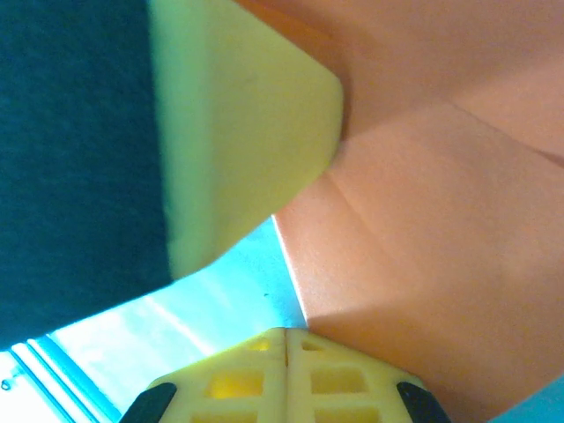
What's the distance to pixel 116,343 from the camera position? Answer in centimetres.
Answer:
14.7 centimeters.
Of pixel 40,366 and pixel 511,352, which sits deeper in the scene?
Answer:
Pixel 40,366.
Which one is deeper in the image, pixel 230,140 or pixel 420,336?
Answer:
Pixel 420,336.
How much distance separates the camera from pixel 478,322? Answer in centimetres.
Answer:
6.6 centimeters.
What is the depth value of pixel 370,292? Answer in centimetres.
Answer:
7.7 centimeters.
how far apart pixel 116,343 and pixel 40,366
Answer in centimetres.
Answer:
10.5 centimeters.
